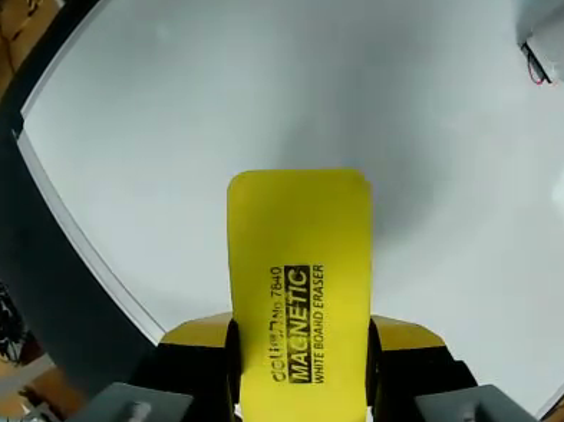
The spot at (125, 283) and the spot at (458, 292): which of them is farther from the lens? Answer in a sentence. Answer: I'd go with the spot at (125, 283).
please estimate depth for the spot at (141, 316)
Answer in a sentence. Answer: It's roughly 19.8 centimeters from the lens.
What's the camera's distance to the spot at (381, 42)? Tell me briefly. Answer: Looks like 16.7 centimeters.
